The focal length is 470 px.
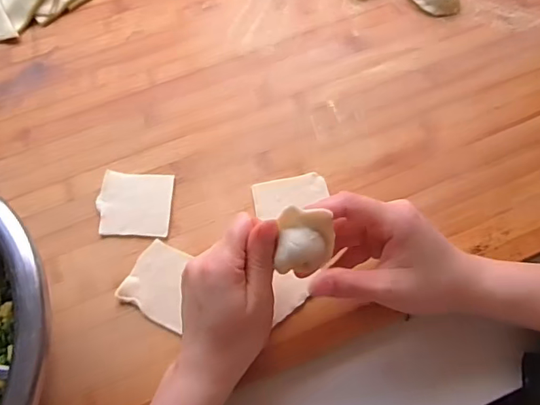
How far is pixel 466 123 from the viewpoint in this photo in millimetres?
394

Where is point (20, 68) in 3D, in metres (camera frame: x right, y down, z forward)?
(-0.240, -0.130, 0.466)

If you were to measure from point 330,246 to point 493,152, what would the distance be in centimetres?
18.2

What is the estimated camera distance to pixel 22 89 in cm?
45.5

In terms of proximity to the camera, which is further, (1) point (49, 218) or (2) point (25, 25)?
(2) point (25, 25)

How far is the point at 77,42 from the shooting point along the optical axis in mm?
474

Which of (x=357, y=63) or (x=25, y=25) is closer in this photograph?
(x=357, y=63)

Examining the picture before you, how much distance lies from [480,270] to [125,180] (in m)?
0.287

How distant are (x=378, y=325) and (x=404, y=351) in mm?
26

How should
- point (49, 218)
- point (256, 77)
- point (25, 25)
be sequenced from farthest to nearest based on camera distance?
point (25, 25), point (256, 77), point (49, 218)

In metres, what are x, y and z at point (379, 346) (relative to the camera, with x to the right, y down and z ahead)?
(0.082, 0.106, 0.342)

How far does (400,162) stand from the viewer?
0.393 metres

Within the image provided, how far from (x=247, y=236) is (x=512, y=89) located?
0.287m

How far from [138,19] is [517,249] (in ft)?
1.365

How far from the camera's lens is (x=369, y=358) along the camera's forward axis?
34.2cm

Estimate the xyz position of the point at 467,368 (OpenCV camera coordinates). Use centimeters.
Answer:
(14.1, 11.8, 32.8)

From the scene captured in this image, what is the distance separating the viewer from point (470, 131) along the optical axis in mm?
391

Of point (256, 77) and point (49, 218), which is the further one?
point (256, 77)

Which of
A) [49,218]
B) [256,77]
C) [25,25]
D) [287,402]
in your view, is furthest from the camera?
[25,25]

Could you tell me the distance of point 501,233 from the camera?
0.363m

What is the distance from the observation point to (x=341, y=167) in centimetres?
39.8

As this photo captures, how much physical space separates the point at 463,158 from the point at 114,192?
0.293 metres

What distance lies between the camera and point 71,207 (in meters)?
0.399
